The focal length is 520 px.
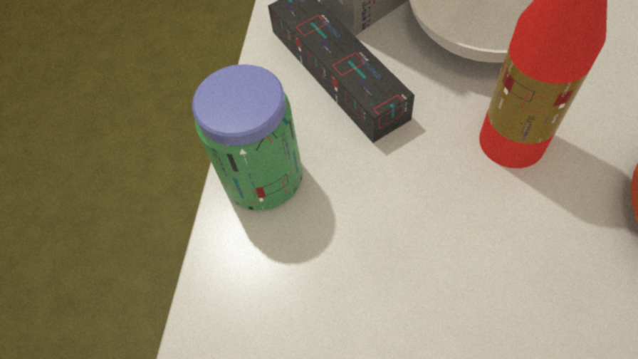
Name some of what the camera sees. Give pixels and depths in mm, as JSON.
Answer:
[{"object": "box", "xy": [342, 66], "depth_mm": 493}, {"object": "jar", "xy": [249, 135], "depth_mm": 368}]

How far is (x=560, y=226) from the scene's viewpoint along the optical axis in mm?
436

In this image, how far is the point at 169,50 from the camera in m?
1.859

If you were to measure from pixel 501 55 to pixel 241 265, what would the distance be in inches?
11.97

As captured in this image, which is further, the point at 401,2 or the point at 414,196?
the point at 401,2

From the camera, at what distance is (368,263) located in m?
0.432

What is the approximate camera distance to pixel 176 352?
406mm

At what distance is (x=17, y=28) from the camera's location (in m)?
1.978

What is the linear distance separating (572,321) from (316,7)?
377 millimetres

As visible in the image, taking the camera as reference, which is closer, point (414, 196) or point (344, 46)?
point (414, 196)

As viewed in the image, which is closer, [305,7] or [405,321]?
[405,321]

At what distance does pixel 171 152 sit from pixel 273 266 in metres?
1.276

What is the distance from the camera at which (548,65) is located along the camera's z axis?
35.6cm

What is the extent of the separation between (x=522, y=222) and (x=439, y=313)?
10.9 cm

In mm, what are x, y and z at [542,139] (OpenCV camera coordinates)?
(187, -33, 431)

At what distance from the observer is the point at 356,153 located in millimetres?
488

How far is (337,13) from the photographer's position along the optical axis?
563 millimetres

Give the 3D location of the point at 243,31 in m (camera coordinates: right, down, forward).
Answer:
(-0.277, -0.539, 1.880)
